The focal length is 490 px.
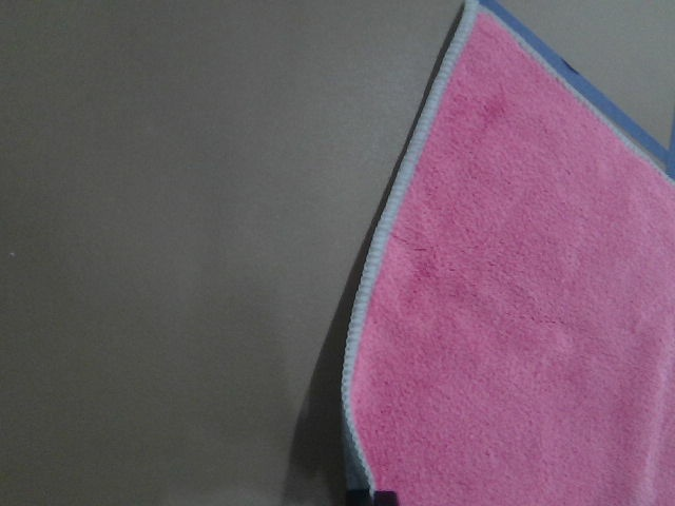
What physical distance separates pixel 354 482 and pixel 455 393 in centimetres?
5.4

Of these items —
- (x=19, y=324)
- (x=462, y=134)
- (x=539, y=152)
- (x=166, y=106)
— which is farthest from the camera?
(x=539, y=152)

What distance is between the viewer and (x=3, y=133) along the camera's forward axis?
0.141m

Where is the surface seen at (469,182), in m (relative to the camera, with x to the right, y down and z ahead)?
(0.058, -0.032, 0.216)

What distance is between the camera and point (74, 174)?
0.148 m

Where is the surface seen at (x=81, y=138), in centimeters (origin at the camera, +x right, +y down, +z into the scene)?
(-7.9, -3.6, 15.0)

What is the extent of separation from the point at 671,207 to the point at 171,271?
28.0cm

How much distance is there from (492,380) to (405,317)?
1.97 inches

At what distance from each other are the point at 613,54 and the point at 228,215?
9.72 inches

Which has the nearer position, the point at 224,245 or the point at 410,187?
the point at 224,245

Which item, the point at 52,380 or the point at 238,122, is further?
the point at 238,122

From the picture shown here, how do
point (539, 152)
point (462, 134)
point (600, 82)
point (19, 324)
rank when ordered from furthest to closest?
point (600, 82), point (539, 152), point (462, 134), point (19, 324)

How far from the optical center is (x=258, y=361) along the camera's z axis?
168 mm

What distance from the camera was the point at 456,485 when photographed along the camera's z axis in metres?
0.194

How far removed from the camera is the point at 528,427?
8.44 inches

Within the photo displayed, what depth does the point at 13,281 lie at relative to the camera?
0.454 feet

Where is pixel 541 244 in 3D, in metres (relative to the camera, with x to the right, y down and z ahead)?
(0.096, -0.005, 0.230)

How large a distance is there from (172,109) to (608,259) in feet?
0.717

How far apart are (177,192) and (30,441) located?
3.31 inches

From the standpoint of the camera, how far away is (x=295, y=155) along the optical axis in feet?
0.599

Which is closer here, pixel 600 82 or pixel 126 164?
pixel 126 164

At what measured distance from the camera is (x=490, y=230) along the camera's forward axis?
218 millimetres

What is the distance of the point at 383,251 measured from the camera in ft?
0.635
